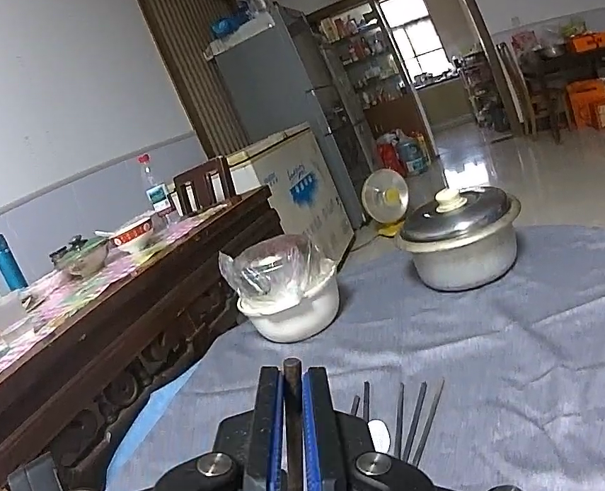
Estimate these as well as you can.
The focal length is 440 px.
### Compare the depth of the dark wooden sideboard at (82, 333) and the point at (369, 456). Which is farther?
Probably the dark wooden sideboard at (82, 333).

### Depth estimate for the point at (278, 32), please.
Its depth is about 2.90 m.

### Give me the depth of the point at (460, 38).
Close to 4.26 m.

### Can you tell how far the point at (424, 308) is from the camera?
Around 0.65 m.

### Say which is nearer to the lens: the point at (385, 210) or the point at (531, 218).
The nearer one is the point at (531, 218).

